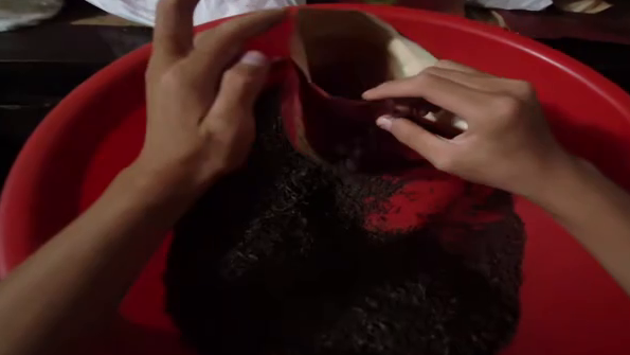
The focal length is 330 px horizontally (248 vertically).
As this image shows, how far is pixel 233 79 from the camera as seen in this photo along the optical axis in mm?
183

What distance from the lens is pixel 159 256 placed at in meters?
0.412

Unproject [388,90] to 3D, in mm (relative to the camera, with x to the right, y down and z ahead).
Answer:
(45, -70, 196)

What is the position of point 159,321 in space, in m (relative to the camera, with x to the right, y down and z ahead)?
(-0.129, 0.161, 0.318)

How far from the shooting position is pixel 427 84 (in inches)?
7.06

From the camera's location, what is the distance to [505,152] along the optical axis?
184mm

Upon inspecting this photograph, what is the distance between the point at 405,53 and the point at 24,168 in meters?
0.346

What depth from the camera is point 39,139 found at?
0.328 meters

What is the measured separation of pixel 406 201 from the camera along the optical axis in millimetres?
503

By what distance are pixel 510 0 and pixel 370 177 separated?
24.73 inches

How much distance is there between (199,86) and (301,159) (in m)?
0.334

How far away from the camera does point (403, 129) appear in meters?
0.216

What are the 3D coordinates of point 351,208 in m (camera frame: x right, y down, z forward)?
(0.055, 0.061, 0.495)

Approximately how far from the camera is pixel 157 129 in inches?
7.98

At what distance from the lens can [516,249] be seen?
0.446m
